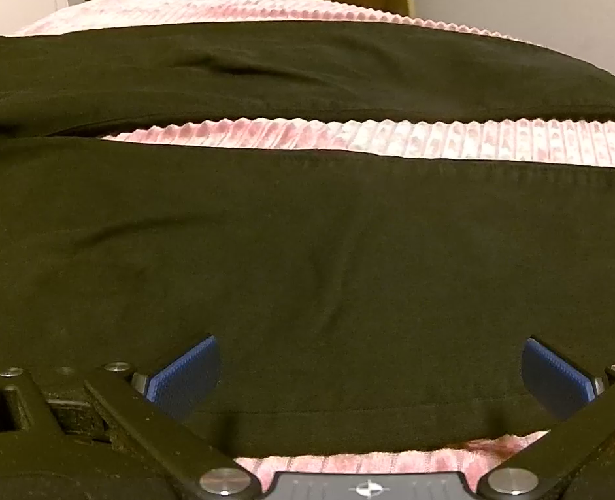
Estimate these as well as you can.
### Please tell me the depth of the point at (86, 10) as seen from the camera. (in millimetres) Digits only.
549

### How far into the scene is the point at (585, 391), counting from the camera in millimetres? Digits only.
83

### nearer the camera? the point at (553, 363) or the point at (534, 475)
point at (534, 475)

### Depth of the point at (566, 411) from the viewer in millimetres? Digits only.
91

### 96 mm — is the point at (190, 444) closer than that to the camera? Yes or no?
Yes

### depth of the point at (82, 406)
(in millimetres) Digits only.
82

